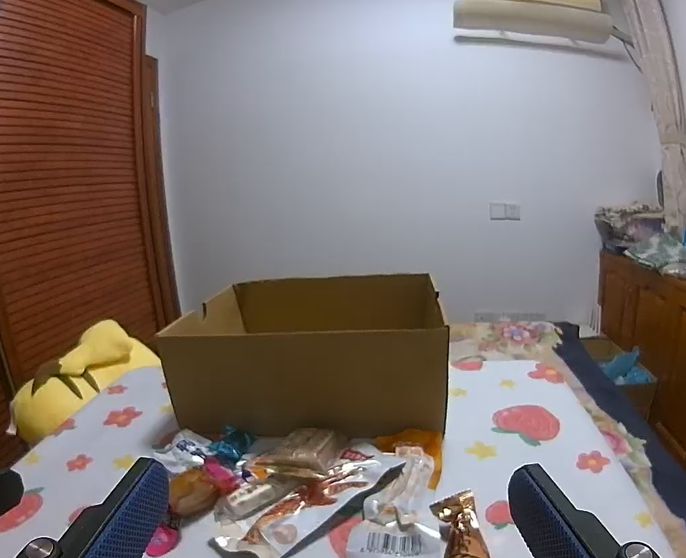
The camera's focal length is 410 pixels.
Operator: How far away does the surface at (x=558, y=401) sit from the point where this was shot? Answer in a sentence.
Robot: That's 0.43m.
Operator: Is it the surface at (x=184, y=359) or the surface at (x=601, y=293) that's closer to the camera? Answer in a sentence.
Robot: That's the surface at (x=184, y=359).
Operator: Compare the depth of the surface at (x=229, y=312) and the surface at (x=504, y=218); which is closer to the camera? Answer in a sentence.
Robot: The nearer one is the surface at (x=229, y=312).
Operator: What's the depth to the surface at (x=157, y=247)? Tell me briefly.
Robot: 1.42m.
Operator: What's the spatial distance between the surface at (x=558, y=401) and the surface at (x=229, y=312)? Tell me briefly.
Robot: Somewhere around 0.47m.
